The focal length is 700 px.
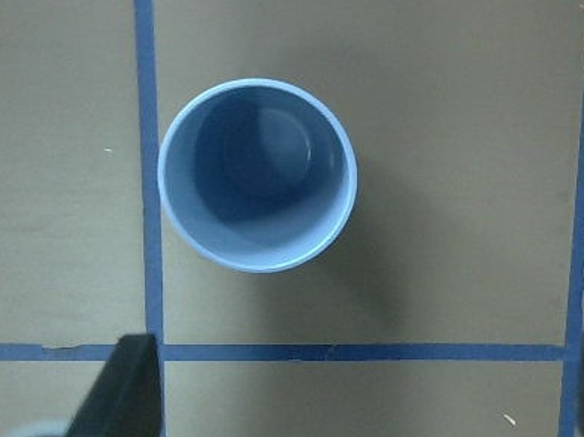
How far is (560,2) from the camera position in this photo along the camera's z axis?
14.14 inches

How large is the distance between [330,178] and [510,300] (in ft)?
0.429

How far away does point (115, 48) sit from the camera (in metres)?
0.367

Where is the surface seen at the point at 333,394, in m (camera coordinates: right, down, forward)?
(0.024, 0.101, 0.407)

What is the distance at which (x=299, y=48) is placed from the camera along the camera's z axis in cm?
36.6

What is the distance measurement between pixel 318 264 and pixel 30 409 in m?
0.185

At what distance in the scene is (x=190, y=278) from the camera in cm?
39.4

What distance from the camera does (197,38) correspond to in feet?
1.200

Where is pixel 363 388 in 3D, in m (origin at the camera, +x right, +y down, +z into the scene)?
(0.041, 0.098, 0.406)

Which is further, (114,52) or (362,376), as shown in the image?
(362,376)

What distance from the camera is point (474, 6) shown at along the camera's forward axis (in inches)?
14.18

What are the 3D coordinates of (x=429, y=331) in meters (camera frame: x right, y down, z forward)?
(0.078, 0.064, 0.399)

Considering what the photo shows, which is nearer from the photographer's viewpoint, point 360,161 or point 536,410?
point 360,161

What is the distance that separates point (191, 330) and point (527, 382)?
0.195 meters

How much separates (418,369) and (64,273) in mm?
206

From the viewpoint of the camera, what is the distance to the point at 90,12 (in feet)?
1.191

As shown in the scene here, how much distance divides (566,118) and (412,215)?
9.9 centimetres

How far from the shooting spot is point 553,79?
14.49 inches

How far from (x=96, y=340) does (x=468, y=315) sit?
0.210 metres

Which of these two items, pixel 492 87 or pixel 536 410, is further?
pixel 536 410

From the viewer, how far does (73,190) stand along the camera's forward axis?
1.258 ft
